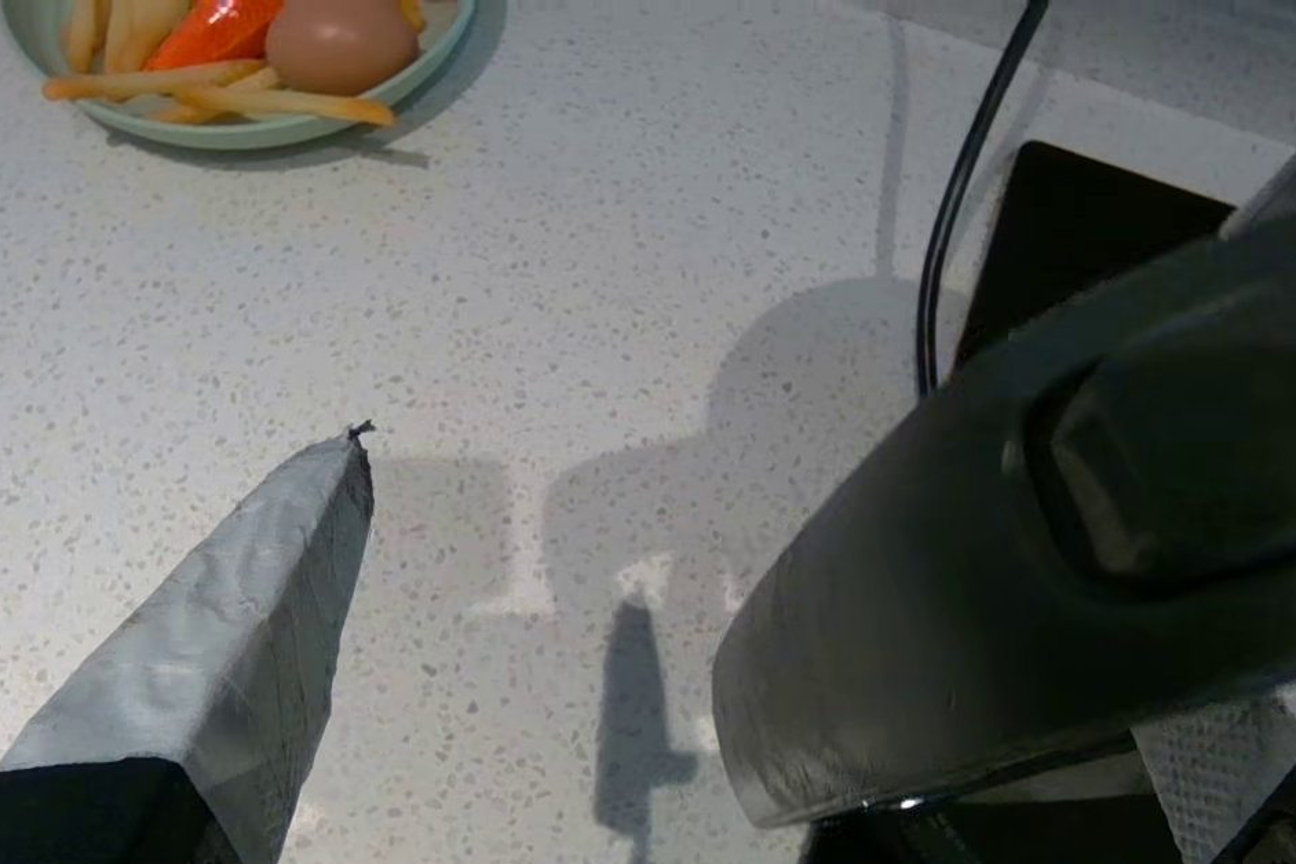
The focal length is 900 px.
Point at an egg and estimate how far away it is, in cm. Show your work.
Position in the image: (340, 40)
Opposite edges: (266, 48), (420, 48)
Apparent size = 420 - 266 = 154 px
Real size ≈ 6.0 cm
Distance = focal length × real size / apparent size = 900 × 6.0 / 154 = 35.1 cm
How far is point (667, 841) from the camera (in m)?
0.275
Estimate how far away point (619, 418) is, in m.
0.333
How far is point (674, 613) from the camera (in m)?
0.304
